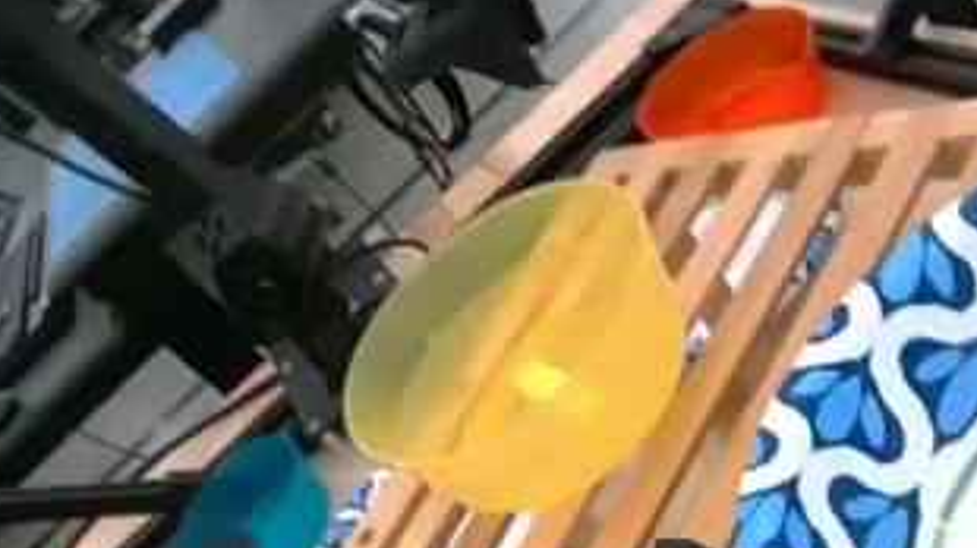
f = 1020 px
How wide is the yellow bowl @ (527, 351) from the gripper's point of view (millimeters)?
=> Around 102 millimeters.
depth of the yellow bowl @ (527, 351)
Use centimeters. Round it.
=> Around 37 centimeters.
